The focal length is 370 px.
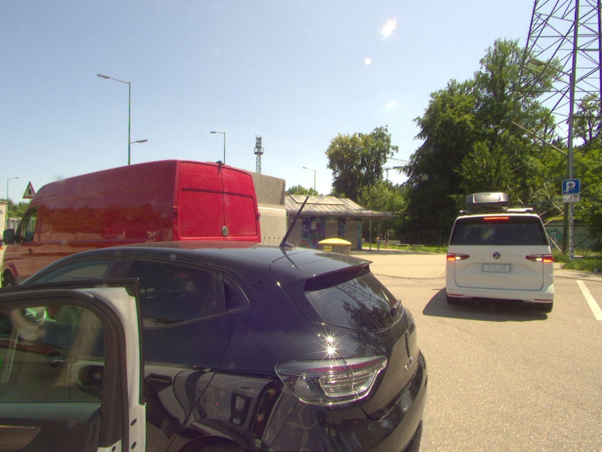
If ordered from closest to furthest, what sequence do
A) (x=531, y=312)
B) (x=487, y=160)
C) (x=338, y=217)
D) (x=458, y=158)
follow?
(x=531, y=312), (x=338, y=217), (x=487, y=160), (x=458, y=158)

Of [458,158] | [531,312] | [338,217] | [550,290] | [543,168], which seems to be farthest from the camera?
[543,168]

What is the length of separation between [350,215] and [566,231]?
18491 millimetres

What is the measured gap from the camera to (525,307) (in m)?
7.71

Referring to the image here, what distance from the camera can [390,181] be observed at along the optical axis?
2650 inches

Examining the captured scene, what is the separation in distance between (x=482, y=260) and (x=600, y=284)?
7326 millimetres

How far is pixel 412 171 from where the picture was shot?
54.2 metres

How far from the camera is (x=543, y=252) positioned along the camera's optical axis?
6.76 m

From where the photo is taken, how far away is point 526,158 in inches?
2009

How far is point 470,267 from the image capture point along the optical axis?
7.27 metres

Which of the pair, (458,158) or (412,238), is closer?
(458,158)

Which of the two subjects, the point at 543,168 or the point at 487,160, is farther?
the point at 543,168

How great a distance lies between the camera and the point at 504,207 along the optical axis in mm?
7550

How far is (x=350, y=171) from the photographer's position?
65.3m

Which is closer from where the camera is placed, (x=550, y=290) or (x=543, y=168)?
(x=550, y=290)

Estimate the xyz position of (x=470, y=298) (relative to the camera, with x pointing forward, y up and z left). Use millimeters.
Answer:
(7211, -1347, -3320)

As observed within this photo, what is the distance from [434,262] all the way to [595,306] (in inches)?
452

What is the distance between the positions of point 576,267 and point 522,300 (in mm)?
11486

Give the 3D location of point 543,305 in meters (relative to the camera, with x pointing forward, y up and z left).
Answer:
(7.00, -1.43, -4.56)

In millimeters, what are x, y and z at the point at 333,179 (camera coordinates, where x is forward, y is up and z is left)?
(65020, 7793, -6208)

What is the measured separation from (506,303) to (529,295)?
1427 mm

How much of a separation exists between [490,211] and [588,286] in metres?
5.72

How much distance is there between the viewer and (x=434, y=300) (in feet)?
27.6
